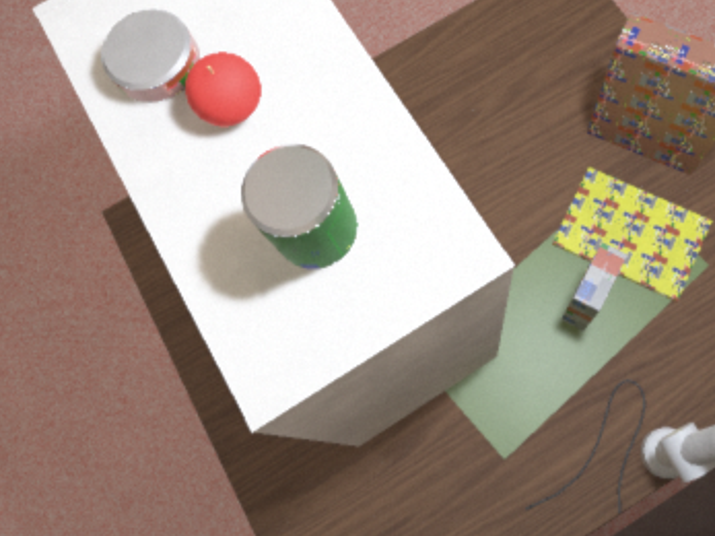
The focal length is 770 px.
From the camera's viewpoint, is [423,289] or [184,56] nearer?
[423,289]

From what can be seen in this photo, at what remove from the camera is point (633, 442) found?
1.154 m

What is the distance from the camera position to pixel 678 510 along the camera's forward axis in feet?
5.624

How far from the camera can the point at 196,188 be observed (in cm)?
70.4

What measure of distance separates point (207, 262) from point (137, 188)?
0.101 metres

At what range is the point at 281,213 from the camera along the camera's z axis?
22.37 inches

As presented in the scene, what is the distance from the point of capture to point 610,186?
1.239m

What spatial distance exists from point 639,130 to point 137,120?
801 mm

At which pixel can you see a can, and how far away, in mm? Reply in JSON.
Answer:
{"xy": [149, 54], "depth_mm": 705}

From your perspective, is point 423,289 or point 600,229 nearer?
point 423,289

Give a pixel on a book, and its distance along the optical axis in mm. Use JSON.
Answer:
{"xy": [633, 229], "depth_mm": 1217}

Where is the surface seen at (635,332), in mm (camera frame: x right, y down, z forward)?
(437, 102, 1193)

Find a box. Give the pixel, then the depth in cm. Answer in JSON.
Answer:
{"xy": [594, 287], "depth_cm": 104.7}

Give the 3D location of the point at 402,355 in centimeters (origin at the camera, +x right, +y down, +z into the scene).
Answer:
(4.3, 8.1, 72.6)

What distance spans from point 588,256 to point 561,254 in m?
0.044

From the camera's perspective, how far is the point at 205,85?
0.661 meters

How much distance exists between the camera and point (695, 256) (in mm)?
1192

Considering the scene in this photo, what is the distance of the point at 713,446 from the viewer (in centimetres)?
91.6

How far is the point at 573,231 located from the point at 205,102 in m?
0.750
